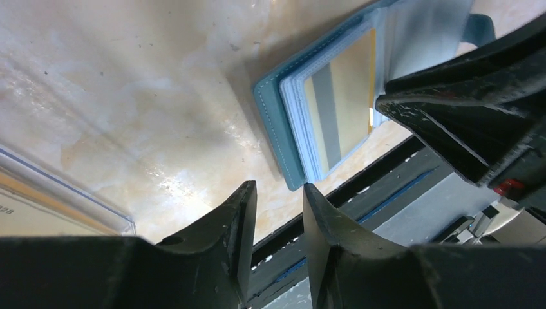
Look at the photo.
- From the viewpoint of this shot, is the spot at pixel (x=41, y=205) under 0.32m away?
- Yes
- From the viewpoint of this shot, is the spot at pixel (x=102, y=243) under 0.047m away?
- Yes
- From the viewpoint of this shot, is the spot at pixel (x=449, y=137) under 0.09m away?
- No
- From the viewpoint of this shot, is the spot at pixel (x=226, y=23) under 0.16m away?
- Yes
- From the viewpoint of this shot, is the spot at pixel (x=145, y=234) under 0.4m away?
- Yes
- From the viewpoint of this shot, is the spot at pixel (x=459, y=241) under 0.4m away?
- No
